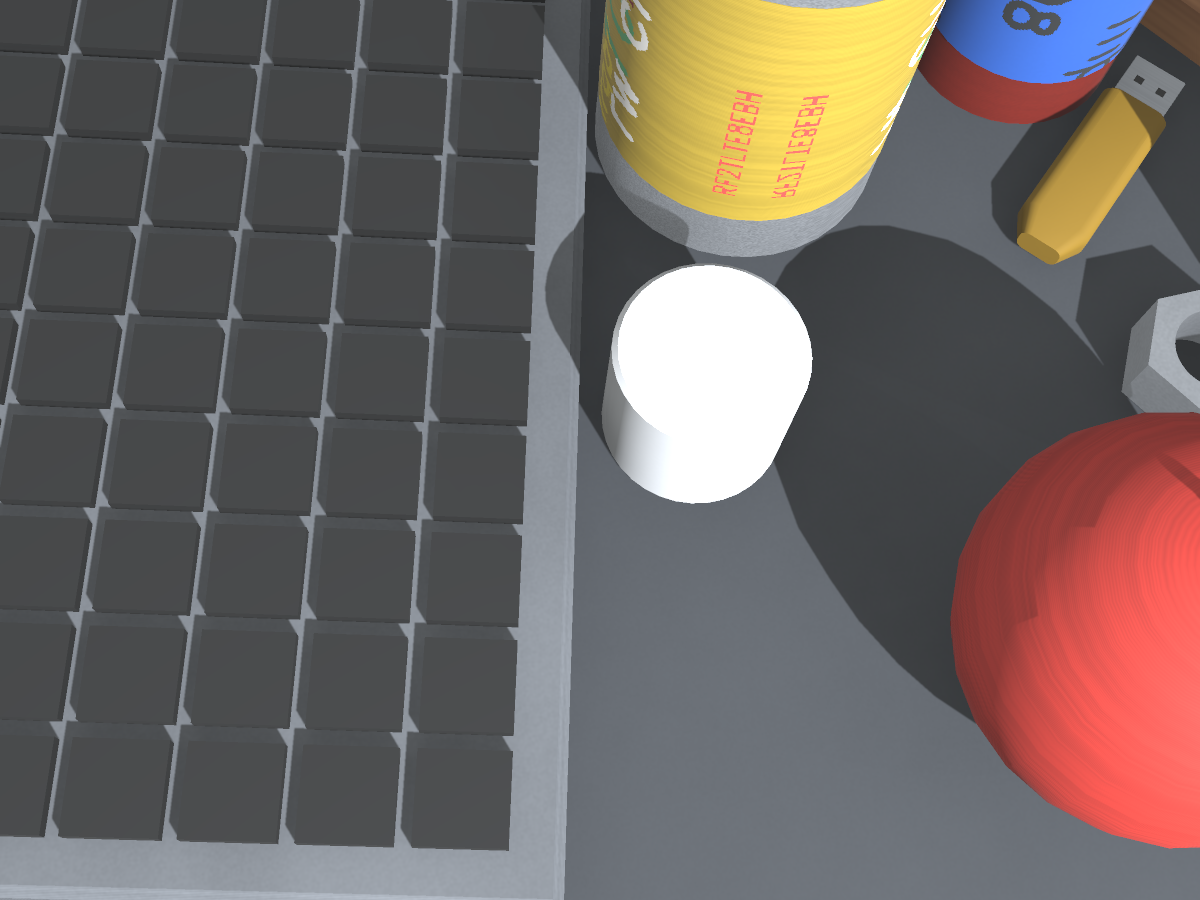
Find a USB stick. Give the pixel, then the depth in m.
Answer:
(1096,163), 0.304 m

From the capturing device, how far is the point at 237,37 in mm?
293

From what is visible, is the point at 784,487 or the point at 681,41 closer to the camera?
the point at 681,41

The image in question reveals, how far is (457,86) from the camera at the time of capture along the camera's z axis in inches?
11.64

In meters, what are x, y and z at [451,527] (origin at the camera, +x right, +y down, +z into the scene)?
(-0.027, 0.014, 0.262)

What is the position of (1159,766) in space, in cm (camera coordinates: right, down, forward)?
(8.2, 4.7, 21.6)

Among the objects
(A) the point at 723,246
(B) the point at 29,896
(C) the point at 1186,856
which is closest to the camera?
(B) the point at 29,896

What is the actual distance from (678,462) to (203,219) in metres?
0.102

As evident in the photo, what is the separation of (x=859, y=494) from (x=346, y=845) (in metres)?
0.117

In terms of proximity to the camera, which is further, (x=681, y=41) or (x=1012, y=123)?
(x=1012, y=123)

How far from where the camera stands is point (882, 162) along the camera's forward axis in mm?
312

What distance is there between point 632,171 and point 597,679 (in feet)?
0.330

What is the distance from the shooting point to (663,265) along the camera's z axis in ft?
0.983

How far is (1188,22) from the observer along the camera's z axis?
0.319 metres

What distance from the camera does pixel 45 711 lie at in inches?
9.60

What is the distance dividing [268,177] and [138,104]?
3.1 centimetres

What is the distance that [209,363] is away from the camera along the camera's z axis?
26.8 centimetres

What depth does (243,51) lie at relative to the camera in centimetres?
29.2
